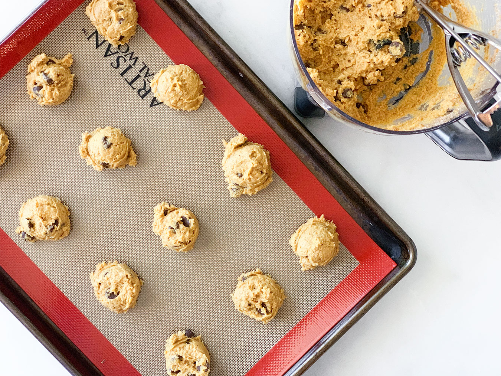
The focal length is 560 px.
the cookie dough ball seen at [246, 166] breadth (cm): 4.4
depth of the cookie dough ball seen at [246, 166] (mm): 521
